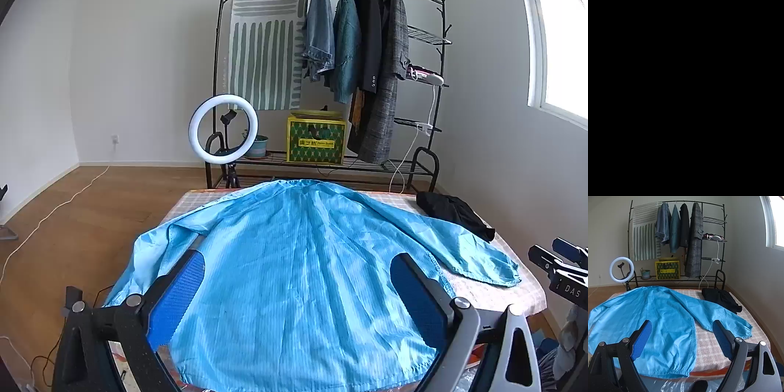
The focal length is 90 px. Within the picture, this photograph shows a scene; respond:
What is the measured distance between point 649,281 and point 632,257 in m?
0.460

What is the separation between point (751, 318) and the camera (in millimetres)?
489

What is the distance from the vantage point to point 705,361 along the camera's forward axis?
275mm

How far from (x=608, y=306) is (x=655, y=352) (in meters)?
0.544

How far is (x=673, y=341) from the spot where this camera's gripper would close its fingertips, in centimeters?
25.8

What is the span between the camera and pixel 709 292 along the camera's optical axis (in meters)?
0.689

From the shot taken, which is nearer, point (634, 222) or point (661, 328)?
point (661, 328)

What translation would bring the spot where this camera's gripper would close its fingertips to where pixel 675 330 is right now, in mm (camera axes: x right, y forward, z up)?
(-46, 283, -129)

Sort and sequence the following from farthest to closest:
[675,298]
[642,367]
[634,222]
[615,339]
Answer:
[634,222], [675,298], [615,339], [642,367]

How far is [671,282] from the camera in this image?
5.292 feet

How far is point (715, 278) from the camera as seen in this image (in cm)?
151.5

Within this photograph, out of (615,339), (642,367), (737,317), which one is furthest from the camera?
(737,317)

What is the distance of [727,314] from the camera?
1.664 feet

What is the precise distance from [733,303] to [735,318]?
0.419 feet

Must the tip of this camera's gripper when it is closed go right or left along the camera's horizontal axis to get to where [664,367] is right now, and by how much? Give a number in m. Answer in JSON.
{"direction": "left", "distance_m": 0.068}

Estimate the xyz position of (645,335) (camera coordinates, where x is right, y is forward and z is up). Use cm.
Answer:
(-4.4, 8.8, -4.5)

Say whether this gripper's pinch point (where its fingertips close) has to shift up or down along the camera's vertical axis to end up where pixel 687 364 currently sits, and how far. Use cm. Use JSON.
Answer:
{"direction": "down", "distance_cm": 20.0}

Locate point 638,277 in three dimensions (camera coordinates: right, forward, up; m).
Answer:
(-0.793, 1.386, 0.277)

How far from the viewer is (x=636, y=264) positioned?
1442mm

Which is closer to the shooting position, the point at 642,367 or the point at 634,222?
the point at 642,367

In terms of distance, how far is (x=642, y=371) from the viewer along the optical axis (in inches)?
8.57

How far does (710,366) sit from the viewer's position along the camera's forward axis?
260mm

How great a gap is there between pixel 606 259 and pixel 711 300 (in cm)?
223.8

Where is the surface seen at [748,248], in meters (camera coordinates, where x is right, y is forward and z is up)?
(0.912, 1.003, 0.652)

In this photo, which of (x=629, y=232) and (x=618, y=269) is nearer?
(x=629, y=232)

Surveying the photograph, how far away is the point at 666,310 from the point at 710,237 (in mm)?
1025

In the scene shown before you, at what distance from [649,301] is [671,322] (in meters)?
0.242
